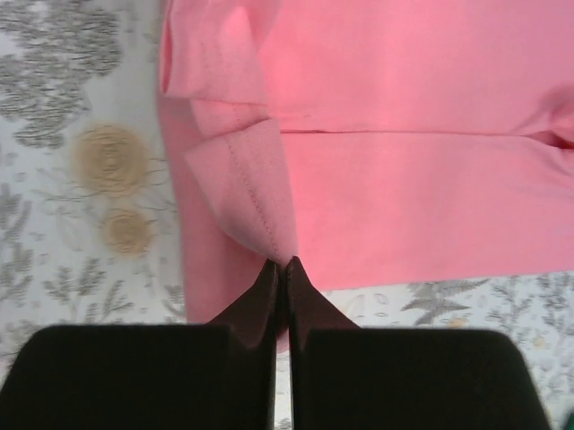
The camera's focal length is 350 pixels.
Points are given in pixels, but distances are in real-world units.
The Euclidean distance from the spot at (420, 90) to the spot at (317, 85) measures 6.7 centimeters.
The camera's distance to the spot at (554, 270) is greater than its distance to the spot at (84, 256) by 8.3 centimeters.
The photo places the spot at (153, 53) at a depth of 18.9 centimeters.
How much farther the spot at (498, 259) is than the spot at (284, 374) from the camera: 22.2 centimeters.
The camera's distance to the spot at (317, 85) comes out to 20.3 centimeters.
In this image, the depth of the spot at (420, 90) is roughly 21.8 centimeters.
